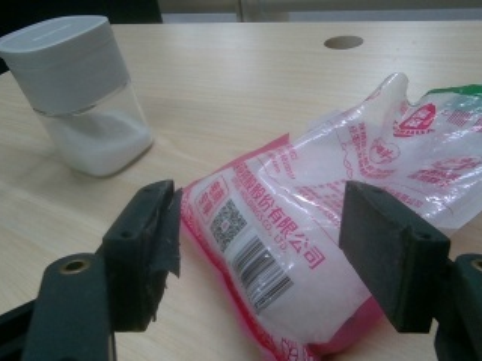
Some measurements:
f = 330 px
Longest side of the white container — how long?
14 cm

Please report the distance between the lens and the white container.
22 cm

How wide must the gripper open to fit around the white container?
8 cm

